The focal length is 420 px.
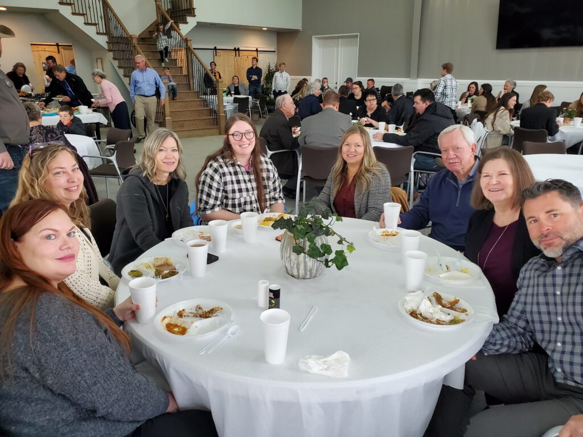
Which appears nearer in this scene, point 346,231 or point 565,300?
point 565,300

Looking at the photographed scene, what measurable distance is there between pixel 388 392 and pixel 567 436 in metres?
0.51

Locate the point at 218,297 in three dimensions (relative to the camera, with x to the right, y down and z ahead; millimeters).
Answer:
(-254, 278, 1484)

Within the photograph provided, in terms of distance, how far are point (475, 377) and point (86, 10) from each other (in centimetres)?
1195

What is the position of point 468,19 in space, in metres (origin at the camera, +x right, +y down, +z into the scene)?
(4.46, -5.02, 10.71)

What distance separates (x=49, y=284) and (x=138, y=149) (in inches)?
302

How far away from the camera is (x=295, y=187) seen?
5168mm

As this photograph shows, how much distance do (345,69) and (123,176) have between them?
432 inches

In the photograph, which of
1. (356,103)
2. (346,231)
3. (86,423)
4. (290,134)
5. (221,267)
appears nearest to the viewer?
(86,423)

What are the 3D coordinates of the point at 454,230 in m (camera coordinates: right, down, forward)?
(0.94, 0.07, 2.45)

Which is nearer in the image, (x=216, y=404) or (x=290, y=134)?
(x=216, y=404)

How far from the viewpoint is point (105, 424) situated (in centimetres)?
110

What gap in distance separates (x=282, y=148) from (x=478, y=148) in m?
2.76

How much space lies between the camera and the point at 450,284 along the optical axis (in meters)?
1.57

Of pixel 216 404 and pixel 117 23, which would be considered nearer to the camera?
pixel 216 404

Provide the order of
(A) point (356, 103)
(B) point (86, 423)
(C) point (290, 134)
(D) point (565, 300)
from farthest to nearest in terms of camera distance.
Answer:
1. (A) point (356, 103)
2. (C) point (290, 134)
3. (D) point (565, 300)
4. (B) point (86, 423)

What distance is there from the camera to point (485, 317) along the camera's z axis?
1356 millimetres

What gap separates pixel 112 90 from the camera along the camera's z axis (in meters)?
7.74

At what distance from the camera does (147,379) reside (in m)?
1.19

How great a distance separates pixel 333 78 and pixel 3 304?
47.8 ft

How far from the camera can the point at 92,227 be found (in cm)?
226

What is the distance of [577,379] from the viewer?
1396mm

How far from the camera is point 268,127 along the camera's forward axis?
15.8ft
